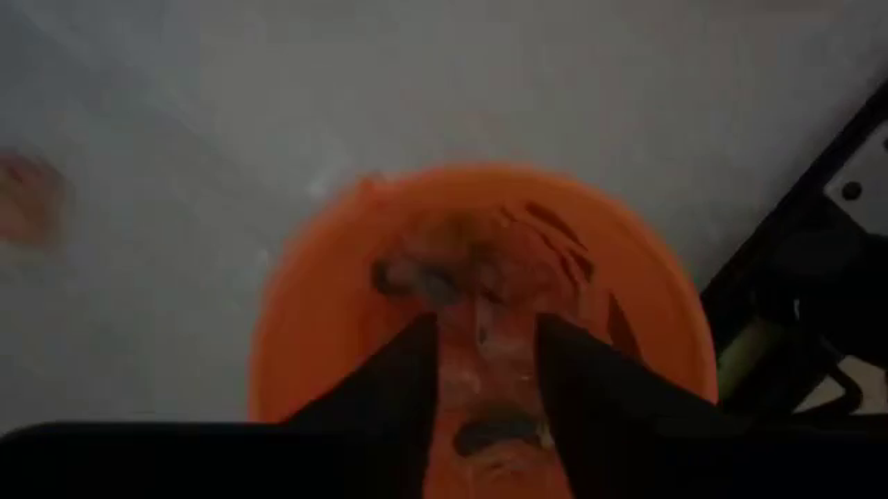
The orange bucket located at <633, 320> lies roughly 9.0 centimetres from the fingertips.
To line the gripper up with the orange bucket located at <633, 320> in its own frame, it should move 6.2 centimetres right and 3.1 centimetres down.
